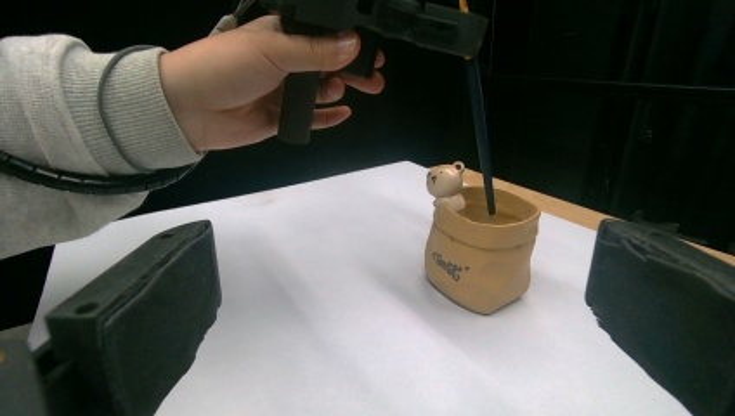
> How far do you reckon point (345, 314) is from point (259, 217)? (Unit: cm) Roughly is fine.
22 centimeters
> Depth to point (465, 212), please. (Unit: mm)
321 millimeters.
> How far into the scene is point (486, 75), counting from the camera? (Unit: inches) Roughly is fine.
Maybe 55 inches.
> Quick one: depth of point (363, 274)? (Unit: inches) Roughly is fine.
13 inches.
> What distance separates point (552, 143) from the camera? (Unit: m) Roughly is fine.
Looks like 1.42 meters.
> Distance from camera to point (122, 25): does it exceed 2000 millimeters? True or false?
false
